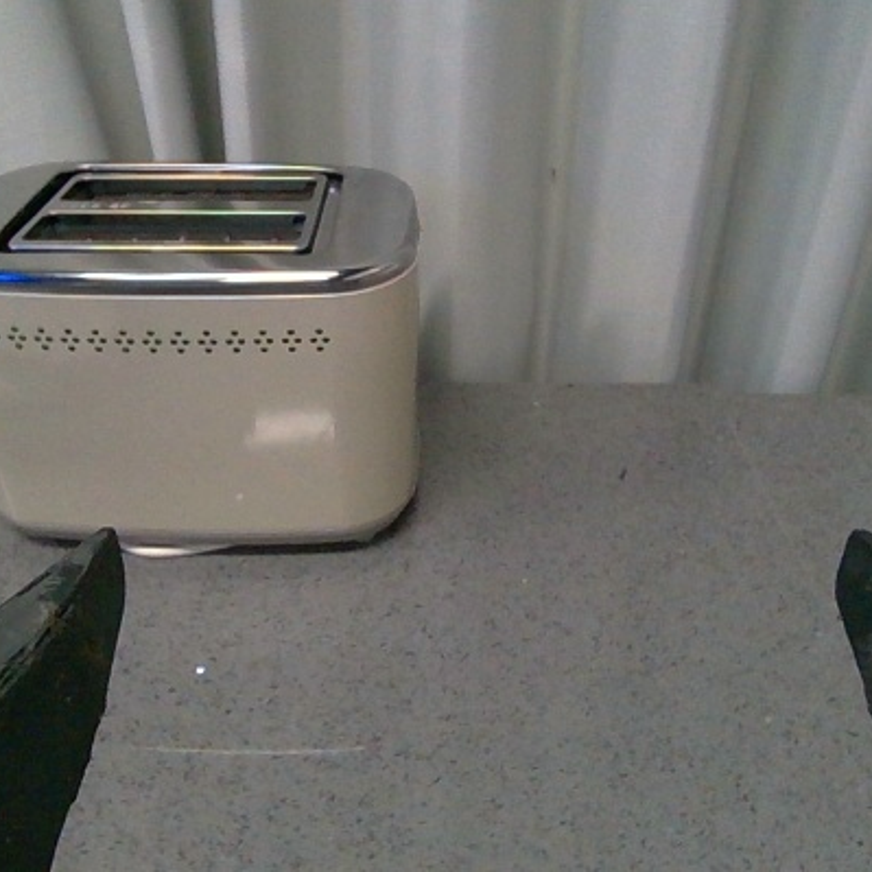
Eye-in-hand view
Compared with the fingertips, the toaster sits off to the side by 11 cm to the left.
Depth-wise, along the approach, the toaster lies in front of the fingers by 29 cm.
